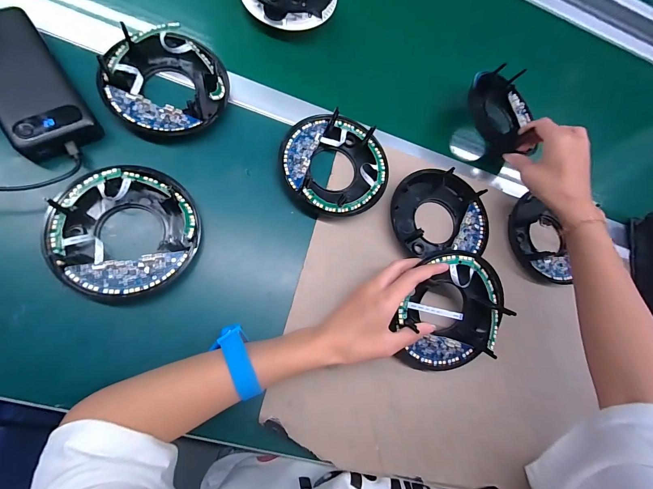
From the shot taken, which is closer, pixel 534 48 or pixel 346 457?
pixel 346 457

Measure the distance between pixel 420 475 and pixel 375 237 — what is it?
0.25 metres

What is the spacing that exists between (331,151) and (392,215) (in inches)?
4.35

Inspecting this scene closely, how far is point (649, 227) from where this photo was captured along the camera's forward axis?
0.45 meters

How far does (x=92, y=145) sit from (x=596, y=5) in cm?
97.3

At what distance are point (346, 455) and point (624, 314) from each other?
300 mm

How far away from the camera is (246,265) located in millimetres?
331

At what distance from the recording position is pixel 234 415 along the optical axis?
0.28m

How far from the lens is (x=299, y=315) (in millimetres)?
328

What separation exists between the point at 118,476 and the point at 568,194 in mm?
461

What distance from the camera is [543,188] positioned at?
346mm

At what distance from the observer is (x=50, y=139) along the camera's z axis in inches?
11.50

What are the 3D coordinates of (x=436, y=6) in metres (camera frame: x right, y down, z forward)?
(0.214, -0.461, 0.598)

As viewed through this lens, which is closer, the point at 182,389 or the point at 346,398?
the point at 182,389

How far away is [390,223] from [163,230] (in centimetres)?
24.9

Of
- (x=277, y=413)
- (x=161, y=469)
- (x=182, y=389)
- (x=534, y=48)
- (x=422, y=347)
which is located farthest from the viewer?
(x=534, y=48)

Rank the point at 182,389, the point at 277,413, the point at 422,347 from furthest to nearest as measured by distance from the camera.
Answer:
the point at 422,347 → the point at 277,413 → the point at 182,389

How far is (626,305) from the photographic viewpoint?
29.7 centimetres

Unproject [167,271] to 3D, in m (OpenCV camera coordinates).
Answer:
(-0.154, 0.026, 0.298)

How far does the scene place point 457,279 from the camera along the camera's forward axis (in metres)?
0.32

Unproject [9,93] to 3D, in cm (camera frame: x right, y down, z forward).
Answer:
(-30.7, -14.7, 30.0)

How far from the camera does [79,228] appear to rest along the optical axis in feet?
0.97

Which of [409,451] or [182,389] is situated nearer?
[182,389]
